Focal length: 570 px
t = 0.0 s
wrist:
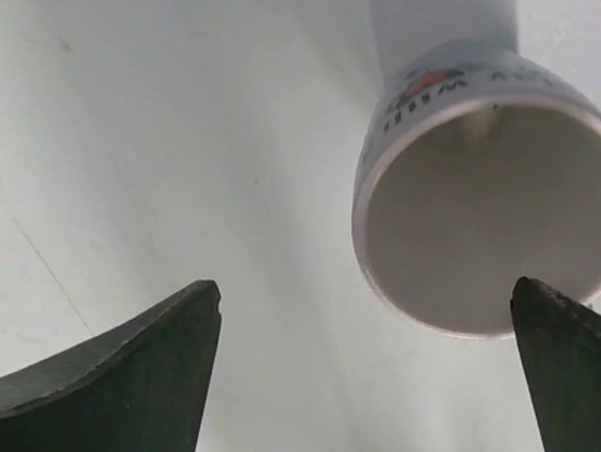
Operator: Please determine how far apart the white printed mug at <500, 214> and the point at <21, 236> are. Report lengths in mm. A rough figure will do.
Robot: 202 millimetres
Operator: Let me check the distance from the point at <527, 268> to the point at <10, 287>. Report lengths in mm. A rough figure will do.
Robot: 231 millimetres
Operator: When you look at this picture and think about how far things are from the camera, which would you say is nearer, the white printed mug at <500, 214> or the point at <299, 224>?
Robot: the white printed mug at <500, 214>
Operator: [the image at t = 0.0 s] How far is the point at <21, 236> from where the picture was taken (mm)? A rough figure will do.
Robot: 259 millimetres
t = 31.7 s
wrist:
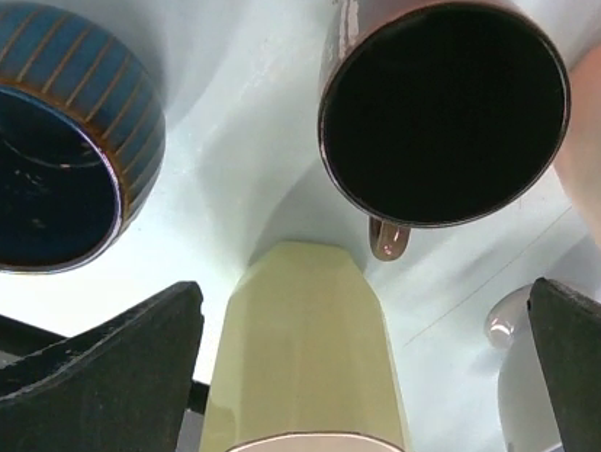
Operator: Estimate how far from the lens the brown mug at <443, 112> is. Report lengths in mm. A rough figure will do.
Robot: 200 millimetres
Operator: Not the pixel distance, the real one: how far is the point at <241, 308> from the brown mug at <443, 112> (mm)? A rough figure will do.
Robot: 120 millimetres
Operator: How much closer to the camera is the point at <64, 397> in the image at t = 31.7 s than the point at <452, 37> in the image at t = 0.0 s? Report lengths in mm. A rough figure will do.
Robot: 105 millimetres
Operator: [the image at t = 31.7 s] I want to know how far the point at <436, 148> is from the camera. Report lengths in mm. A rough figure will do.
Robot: 188 millimetres
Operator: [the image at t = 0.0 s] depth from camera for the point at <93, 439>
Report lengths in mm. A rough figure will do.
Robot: 87 millimetres
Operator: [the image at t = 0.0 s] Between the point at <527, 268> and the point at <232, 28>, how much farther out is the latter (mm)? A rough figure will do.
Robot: 48 millimetres
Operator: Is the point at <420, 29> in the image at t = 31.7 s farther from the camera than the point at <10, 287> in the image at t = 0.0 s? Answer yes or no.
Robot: no
